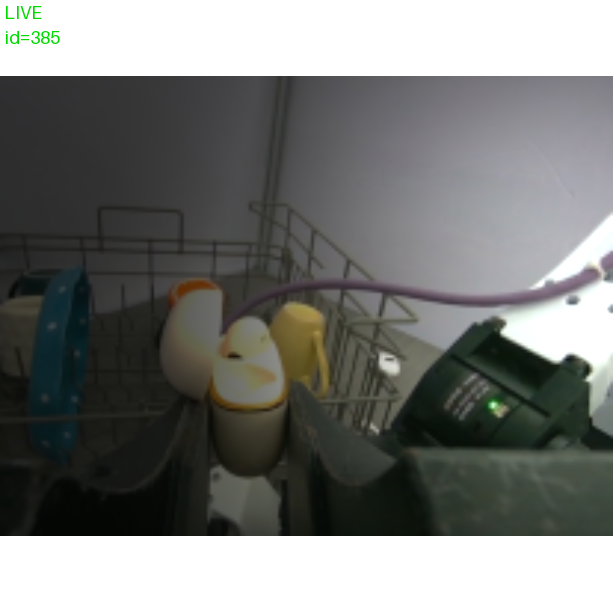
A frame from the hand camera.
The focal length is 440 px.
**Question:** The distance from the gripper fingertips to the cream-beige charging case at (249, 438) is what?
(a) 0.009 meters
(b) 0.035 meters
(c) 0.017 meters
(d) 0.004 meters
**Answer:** (b) 0.035 meters

